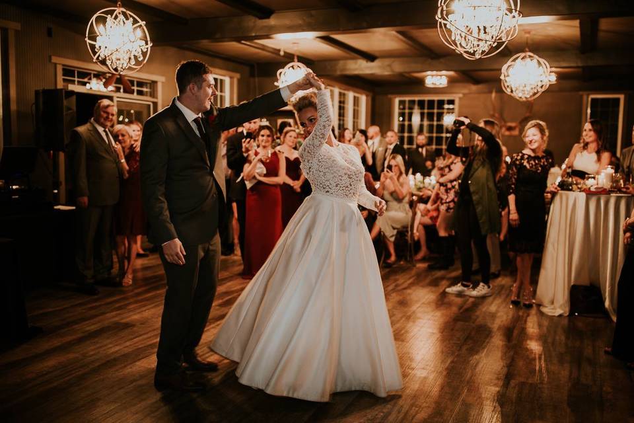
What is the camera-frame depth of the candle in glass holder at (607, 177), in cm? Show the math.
Opposite edges: (610, 165), (607, 189)
Physical size parallel to the image plane ≈ 19.4 cm
Size in pixels = sqrt((610 - 607)^2 + (189 - 165)^2) = 24 px
Focal length ≈ 580 px
Depth = focal length * physical size / size in pixels = 580 * 19.4 / 24 = 468.8 cm
